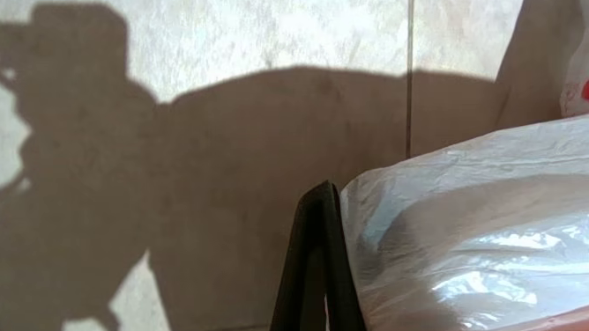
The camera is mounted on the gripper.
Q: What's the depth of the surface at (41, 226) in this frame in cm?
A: The surface at (41, 226) sits about 35.6 cm away.
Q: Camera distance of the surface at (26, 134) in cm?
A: 34.8 cm or so.
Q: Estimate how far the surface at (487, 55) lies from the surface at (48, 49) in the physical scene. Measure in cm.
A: About 28.3 cm, straight-line.
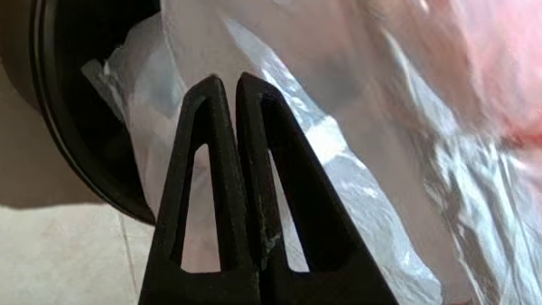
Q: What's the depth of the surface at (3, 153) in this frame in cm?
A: The surface at (3, 153) sits about 53.6 cm away.
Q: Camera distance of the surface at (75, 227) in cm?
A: 59.1 cm or so.
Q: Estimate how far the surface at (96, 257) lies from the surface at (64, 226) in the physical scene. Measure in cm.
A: About 5.1 cm, straight-line.
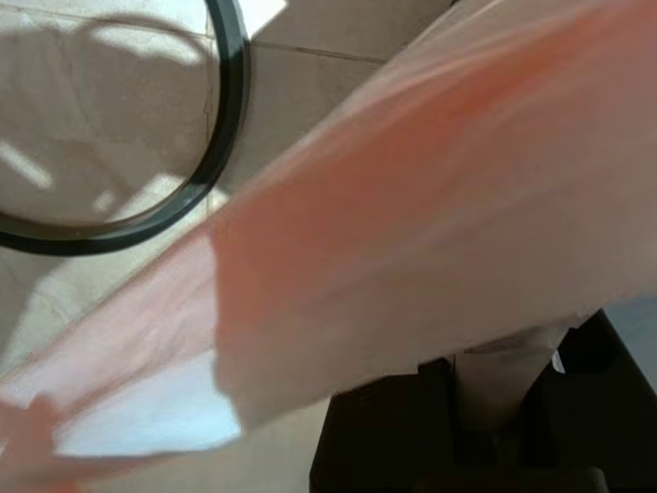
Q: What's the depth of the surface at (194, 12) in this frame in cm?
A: The surface at (194, 12) sits about 32.6 cm away.
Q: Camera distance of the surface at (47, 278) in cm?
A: 42.6 cm or so.
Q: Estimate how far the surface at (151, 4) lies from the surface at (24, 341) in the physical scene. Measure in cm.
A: About 27.0 cm, straight-line.
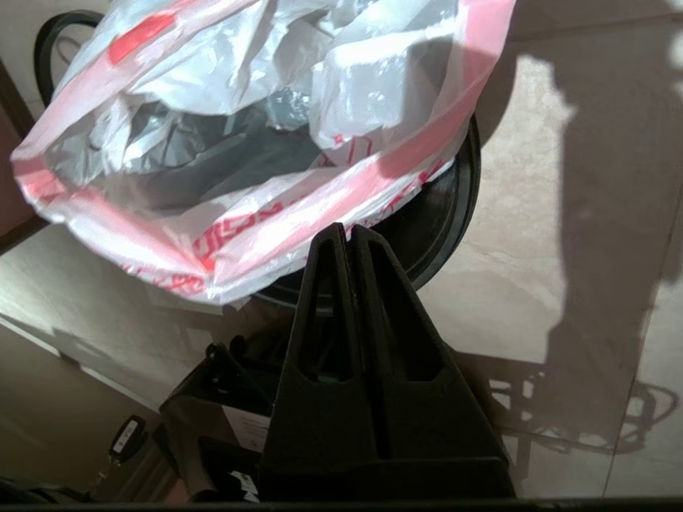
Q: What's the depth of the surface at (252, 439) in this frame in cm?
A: The surface at (252, 439) sits about 56.9 cm away.
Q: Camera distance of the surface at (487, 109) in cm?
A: 50.0 cm or so.
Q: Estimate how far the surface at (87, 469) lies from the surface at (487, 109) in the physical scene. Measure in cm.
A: About 113.5 cm, straight-line.
